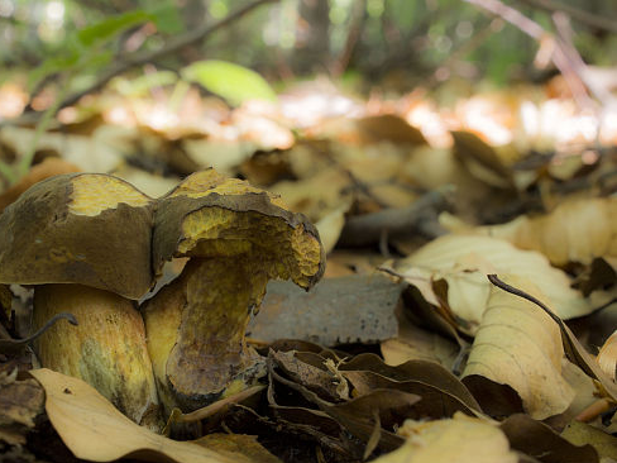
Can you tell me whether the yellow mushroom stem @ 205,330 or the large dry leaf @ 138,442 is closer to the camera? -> large dry leaf
